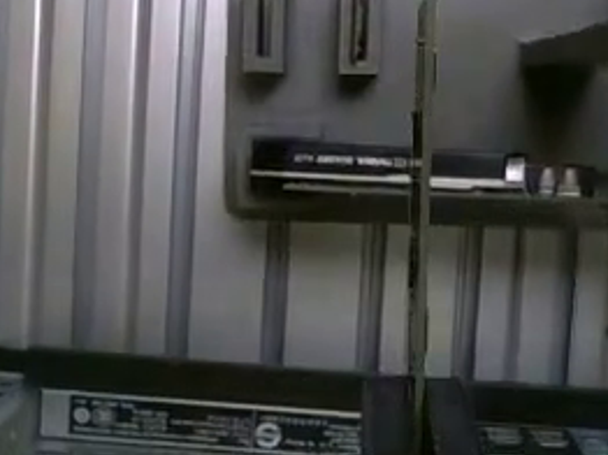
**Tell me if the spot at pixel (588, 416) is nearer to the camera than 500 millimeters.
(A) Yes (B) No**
A

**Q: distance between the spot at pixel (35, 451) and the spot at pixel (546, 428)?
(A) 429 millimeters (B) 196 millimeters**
B

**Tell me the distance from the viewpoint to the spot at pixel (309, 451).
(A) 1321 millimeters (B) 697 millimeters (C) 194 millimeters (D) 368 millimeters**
D

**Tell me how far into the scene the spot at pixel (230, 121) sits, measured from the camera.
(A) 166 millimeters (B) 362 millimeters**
B

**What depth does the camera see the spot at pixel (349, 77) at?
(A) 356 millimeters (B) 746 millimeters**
A

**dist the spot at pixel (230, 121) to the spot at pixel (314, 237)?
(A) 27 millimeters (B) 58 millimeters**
B

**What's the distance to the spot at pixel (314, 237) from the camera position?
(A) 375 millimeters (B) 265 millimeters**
A

